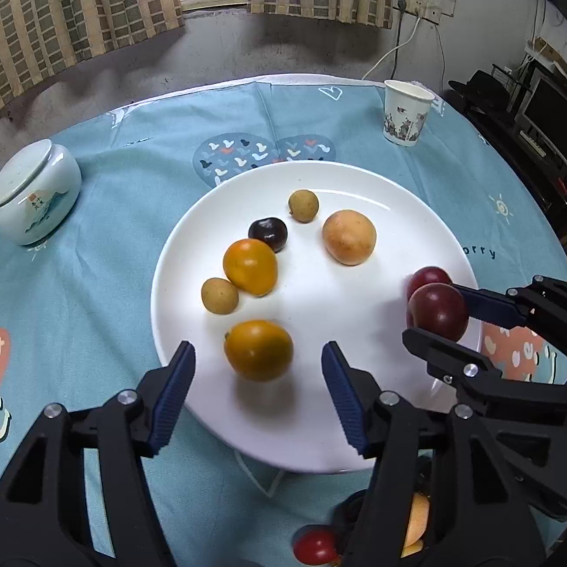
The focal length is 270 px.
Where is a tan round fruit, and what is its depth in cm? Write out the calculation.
Location: (348, 231)
Edges: (329, 216), (369, 256)
Span in the image = √((369 − 329)² + (256 − 216)²) = 57 px
Physical span ≈ 4.4 cm
Distance from the camera = focal length × physical span / span in the image = 270 × 4.4 / 57 = 20.8 cm
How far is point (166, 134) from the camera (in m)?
0.312
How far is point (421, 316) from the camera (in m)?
0.130
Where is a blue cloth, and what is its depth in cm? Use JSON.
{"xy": [64, 304], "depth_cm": 20.6}
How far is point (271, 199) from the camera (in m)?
0.235
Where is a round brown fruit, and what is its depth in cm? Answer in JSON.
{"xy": [437, 309], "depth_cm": 12.2}
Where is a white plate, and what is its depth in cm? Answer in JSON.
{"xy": [285, 422], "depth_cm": 15.3}
